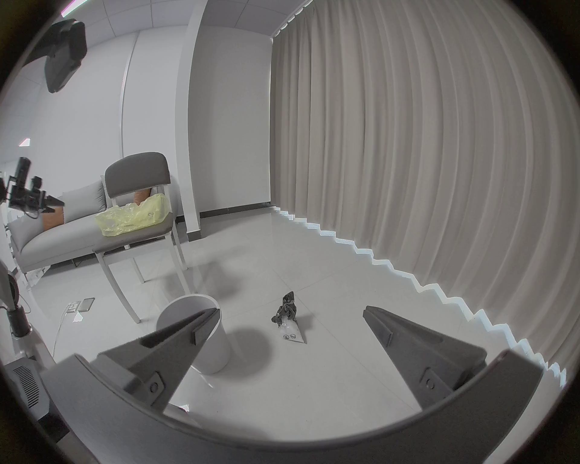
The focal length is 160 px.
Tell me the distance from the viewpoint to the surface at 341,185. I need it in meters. Looks like 1.257 m.
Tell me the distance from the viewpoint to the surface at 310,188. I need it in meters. Looks like 1.614 m.
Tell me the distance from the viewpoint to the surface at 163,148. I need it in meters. Looks like 1.457 m.
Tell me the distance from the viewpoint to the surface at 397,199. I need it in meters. Looks like 0.887 m.
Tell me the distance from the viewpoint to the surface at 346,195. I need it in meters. Looks like 1.239 m.
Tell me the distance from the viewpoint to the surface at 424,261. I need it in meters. Looks like 0.781 m.
